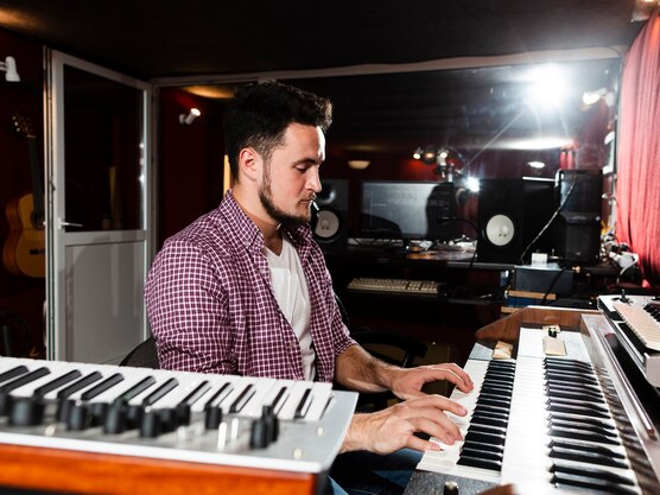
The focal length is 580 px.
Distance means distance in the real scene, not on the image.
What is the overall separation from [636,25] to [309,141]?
8.99ft

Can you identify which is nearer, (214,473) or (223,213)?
(214,473)

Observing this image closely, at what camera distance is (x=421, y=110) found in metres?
5.11

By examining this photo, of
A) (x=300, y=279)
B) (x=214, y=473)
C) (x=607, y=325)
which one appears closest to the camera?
(x=214, y=473)

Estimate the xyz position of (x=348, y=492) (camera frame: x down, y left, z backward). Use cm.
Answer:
(59, -4, -141)

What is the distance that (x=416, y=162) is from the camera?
16.6ft

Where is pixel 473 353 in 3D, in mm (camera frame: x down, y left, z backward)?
(291, -394, -1608)

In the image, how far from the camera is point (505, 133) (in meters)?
4.89

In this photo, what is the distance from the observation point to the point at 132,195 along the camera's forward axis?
5.01 m

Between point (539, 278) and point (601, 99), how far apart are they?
220 cm

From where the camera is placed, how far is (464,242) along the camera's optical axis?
426 centimetres

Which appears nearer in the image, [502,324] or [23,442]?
[23,442]

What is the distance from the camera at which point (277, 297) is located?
1572mm

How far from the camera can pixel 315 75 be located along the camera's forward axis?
4511 mm

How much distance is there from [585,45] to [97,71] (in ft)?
11.3

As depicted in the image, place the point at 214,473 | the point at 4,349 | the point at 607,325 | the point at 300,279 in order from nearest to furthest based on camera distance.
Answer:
1. the point at 214,473
2. the point at 607,325
3. the point at 300,279
4. the point at 4,349

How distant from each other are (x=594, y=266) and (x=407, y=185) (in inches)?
54.8

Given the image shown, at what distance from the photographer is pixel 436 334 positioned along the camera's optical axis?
4094 mm

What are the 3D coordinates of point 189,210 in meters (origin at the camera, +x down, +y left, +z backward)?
(-0.35, 1.33, -5.50)

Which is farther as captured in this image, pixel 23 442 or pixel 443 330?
pixel 443 330

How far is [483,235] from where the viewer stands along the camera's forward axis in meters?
3.37

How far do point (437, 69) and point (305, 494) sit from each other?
13.5 ft

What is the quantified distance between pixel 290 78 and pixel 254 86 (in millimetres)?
3116
